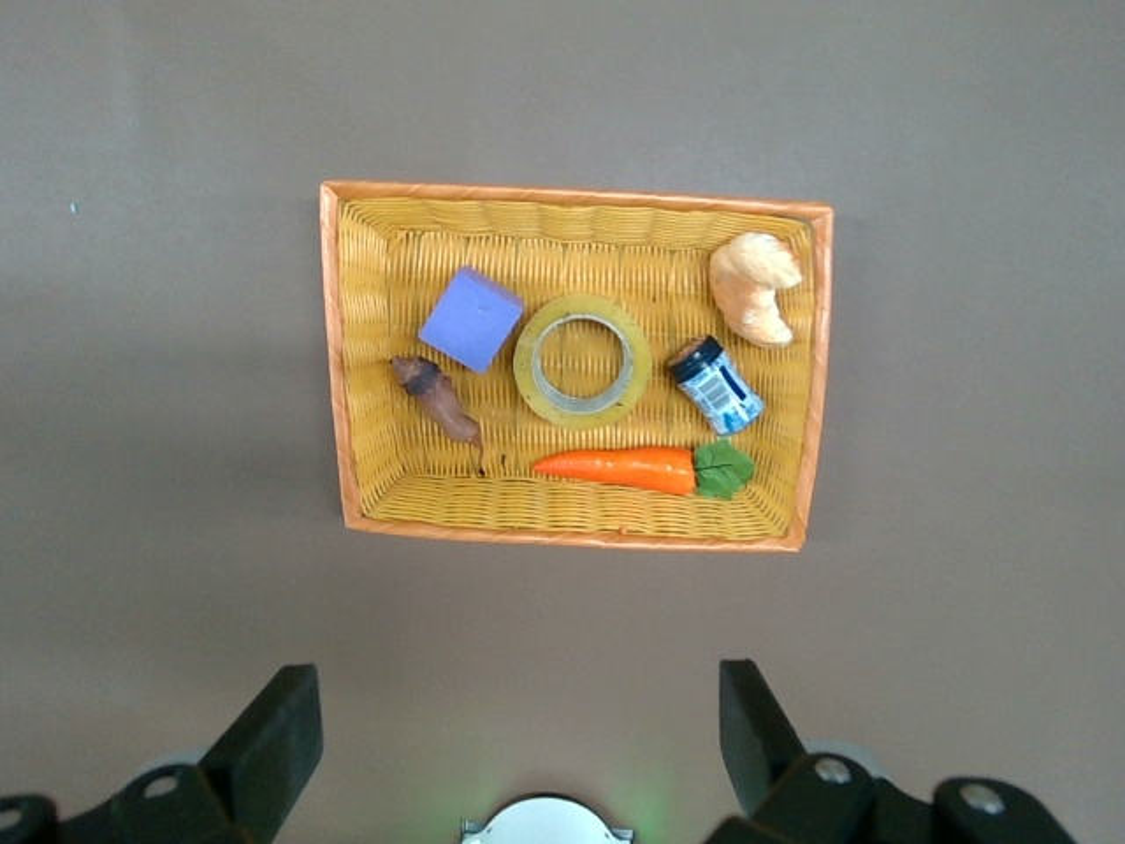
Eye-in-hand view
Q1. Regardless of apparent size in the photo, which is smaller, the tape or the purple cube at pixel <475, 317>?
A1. purple cube

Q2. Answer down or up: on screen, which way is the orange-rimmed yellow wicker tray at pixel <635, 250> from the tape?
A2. up

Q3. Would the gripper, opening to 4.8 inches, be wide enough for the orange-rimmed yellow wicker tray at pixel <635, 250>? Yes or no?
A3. No.

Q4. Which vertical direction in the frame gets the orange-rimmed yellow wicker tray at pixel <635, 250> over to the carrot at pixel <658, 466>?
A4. down

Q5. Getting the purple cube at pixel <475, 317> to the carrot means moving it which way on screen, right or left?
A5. right

